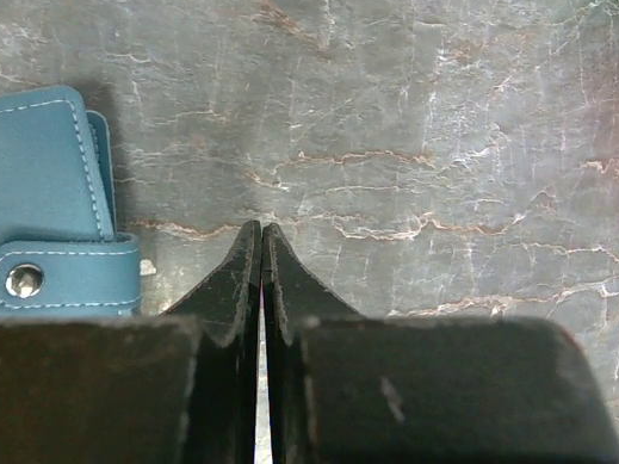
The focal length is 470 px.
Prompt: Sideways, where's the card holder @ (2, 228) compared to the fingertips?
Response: Left by 71 mm.

